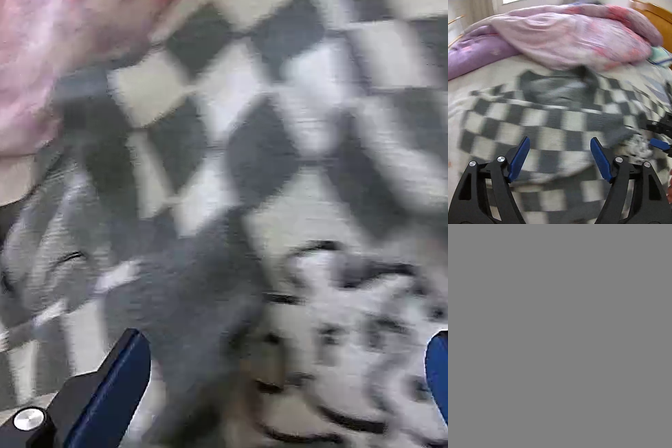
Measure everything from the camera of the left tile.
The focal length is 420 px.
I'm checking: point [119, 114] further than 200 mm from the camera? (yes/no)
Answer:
Yes.
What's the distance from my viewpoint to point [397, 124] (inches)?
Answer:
Looks like 6.4 in.
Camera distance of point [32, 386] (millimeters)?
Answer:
Approximately 303 mm.
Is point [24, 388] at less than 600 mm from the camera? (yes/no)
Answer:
Yes.
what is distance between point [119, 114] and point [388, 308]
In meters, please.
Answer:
I get 0.207 m.
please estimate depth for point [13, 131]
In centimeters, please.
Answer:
Roughly 39.0 cm from the viewpoint.
